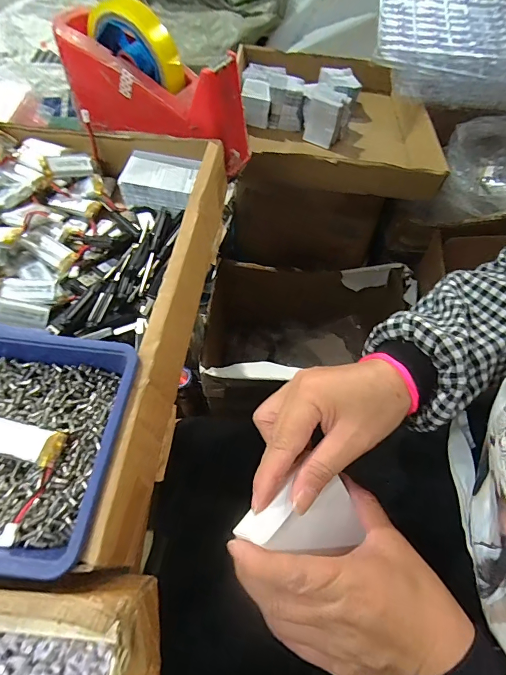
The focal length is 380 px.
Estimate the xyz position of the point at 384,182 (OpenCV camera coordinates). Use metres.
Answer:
(0.211, -0.249, 0.585)

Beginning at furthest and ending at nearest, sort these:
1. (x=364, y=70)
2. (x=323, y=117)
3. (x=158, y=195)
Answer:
(x=364, y=70) > (x=323, y=117) > (x=158, y=195)

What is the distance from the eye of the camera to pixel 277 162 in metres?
0.578

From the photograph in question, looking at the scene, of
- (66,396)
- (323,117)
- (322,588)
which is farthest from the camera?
(323,117)

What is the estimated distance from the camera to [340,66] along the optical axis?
734 mm

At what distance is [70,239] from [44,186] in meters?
0.057

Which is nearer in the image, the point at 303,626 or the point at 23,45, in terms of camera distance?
the point at 303,626

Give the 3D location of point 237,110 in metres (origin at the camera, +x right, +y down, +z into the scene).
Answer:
(-0.015, -0.217, 0.352)

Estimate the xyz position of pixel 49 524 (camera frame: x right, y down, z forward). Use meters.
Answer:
(-0.106, 0.097, 0.206)

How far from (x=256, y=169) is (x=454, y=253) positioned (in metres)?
0.445

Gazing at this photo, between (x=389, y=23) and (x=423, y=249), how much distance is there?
429 millimetres

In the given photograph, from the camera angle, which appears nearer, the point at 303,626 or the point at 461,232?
the point at 303,626

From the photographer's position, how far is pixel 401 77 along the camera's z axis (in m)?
0.638

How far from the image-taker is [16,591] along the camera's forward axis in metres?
0.182

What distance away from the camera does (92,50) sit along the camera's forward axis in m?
0.353

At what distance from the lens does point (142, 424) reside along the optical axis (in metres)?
0.227

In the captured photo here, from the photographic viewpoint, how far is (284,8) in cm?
106.6

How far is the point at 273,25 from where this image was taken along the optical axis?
108.3 cm

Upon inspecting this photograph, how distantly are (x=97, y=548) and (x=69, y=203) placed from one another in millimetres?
289

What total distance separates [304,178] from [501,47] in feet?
1.398

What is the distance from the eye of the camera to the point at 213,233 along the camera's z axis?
0.349 metres

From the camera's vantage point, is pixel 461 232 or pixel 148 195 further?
pixel 461 232

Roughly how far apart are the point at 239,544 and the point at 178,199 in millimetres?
282
